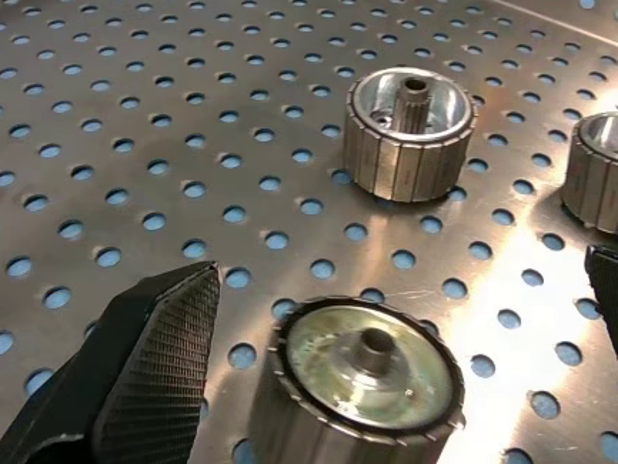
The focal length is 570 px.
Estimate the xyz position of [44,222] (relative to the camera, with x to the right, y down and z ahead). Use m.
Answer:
(-0.075, -0.003, 0.166)

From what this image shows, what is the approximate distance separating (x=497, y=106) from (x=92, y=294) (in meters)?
0.149

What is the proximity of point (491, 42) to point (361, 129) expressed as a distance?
0.103 metres

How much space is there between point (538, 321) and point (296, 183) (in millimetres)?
82

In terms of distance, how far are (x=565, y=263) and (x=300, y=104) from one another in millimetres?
105

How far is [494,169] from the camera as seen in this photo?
181 millimetres

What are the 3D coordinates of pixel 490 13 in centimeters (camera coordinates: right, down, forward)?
(8.2, -9.9, 24.4)

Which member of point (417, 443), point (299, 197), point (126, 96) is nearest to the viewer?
point (417, 443)

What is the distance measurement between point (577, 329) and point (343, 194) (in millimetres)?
76

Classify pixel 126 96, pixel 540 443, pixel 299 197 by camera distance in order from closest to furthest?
pixel 540 443
pixel 299 197
pixel 126 96

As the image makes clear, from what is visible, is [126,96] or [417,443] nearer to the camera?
[417,443]

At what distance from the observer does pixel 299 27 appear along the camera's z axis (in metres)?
0.241

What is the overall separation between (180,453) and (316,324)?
0.119 feet

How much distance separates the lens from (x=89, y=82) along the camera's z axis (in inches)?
8.27

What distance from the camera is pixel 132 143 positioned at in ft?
0.625

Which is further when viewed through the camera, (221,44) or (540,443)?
(221,44)

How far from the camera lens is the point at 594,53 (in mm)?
226

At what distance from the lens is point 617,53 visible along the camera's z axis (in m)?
0.226

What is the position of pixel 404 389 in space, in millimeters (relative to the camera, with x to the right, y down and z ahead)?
(17, 28, 102)

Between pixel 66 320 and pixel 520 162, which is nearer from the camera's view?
pixel 66 320

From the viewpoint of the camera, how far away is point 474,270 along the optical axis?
15.5 cm

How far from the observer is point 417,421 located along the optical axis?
9.8cm

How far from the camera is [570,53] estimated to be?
0.735 ft
